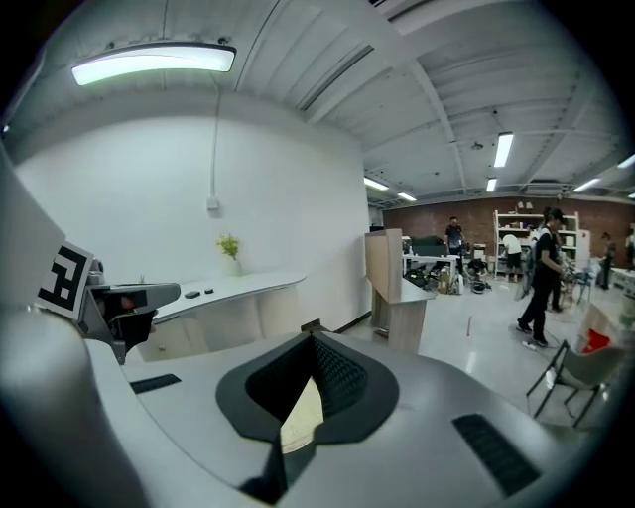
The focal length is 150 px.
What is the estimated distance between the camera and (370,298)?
2.18 meters

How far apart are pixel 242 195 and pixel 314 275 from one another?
1.00 m

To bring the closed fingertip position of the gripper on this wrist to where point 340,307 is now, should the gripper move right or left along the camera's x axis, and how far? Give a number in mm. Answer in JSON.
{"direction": "right", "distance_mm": 325}

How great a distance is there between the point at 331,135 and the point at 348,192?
78.7 centimetres

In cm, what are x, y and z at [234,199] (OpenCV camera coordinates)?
(-63.7, -46.0, 106.1)

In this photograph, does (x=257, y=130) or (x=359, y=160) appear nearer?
(x=257, y=130)

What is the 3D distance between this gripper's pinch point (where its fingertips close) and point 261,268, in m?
1.21

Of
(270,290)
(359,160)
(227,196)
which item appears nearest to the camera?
(270,290)

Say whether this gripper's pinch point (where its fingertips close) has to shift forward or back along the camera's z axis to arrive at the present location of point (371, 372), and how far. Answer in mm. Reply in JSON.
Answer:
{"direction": "back", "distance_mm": 47}

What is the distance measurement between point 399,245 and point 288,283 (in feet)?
3.02

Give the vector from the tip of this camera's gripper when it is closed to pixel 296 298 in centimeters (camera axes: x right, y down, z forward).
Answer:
(-12.3, 22.0, 88.9)

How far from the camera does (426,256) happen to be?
2.83 meters

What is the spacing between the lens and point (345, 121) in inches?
60.51

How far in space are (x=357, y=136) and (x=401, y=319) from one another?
8.134 ft

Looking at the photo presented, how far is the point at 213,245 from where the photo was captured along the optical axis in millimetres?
1001

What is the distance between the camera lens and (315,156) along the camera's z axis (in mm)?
1461

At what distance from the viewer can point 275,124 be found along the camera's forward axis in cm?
117.0

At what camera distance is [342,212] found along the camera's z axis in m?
1.73

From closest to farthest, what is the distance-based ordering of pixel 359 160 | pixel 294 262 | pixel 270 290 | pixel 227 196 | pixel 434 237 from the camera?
pixel 270 290
pixel 227 196
pixel 294 262
pixel 359 160
pixel 434 237

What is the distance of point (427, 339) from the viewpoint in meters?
1.39

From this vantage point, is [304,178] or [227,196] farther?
[304,178]

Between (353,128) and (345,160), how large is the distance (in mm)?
551

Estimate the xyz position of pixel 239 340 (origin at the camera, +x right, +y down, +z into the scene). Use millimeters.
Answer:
(-654, 716, 1123)

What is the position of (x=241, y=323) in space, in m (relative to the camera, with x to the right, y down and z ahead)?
(-0.620, 0.556, 1.133)

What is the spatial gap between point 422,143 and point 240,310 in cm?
336.3

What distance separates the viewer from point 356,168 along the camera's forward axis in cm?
186.1
